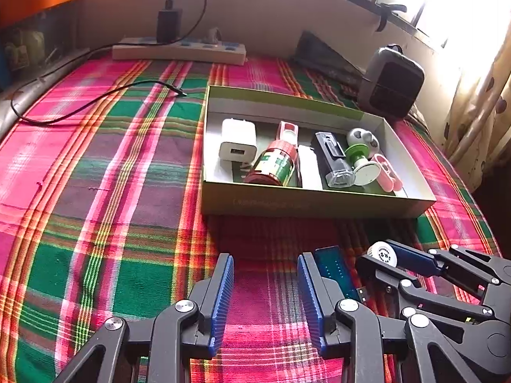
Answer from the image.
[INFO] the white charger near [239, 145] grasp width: 3.1 centimetres
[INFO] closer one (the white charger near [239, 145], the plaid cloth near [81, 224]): the plaid cloth
